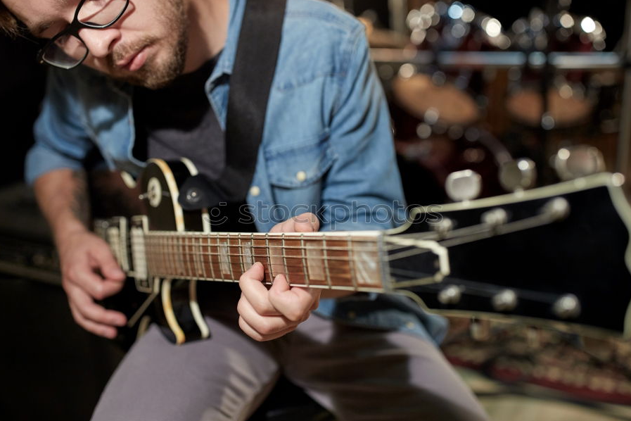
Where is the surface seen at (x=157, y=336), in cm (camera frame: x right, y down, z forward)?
(-28, 22, 100)

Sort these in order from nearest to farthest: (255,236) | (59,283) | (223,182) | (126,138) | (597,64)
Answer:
1. (255,236)
2. (223,182)
3. (126,138)
4. (59,283)
5. (597,64)

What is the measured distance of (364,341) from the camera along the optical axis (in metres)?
0.97

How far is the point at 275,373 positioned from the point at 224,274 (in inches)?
13.1

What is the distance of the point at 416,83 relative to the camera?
2454 mm

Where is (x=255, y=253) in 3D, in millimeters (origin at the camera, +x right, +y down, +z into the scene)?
(-69, 50, 653)

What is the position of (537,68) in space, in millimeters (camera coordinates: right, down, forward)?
(881, -561, 2232)

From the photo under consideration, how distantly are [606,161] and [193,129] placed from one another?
3.40 m

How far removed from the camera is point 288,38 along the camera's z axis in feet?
3.01

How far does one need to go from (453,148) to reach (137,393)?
1738 millimetres

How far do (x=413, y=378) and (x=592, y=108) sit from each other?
2104mm

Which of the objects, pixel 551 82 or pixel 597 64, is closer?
pixel 597 64

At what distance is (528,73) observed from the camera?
100 inches

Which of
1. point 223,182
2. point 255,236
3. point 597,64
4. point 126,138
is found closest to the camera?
point 255,236

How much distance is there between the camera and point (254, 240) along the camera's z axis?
650 mm

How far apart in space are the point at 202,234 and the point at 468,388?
0.51 metres

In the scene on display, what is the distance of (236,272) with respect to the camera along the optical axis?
27.3 inches

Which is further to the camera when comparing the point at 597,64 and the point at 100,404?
the point at 597,64

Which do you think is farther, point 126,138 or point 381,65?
point 381,65

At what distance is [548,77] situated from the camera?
1.79 metres

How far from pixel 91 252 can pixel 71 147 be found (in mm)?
315

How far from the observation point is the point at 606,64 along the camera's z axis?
5.98 feet

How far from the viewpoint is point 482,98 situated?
2.63 metres
